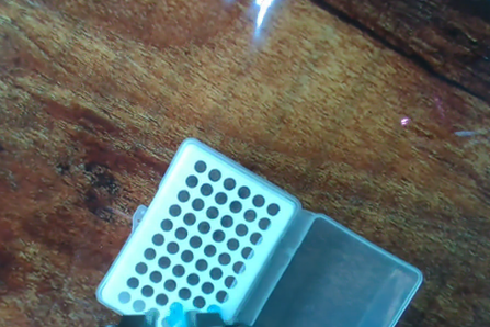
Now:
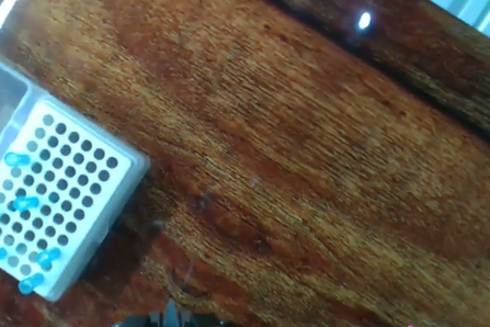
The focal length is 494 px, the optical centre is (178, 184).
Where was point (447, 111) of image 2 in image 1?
out of view
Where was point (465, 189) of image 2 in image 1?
out of view
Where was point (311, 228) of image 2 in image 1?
[21, 28]
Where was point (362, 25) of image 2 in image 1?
out of view
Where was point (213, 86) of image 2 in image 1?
out of view
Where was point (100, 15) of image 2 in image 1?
out of view
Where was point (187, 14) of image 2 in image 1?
out of view
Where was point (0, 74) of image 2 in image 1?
out of view
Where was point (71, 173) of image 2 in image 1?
out of view
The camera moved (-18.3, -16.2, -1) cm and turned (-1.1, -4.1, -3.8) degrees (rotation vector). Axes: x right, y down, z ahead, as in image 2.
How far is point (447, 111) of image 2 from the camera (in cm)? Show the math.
Match in image 1: out of view, so can't triangulate
Estimated depth ≈ 36.6 cm
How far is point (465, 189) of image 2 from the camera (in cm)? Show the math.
Match in image 1: out of view, so can't triangulate
Estimated depth ≈ 36.8 cm
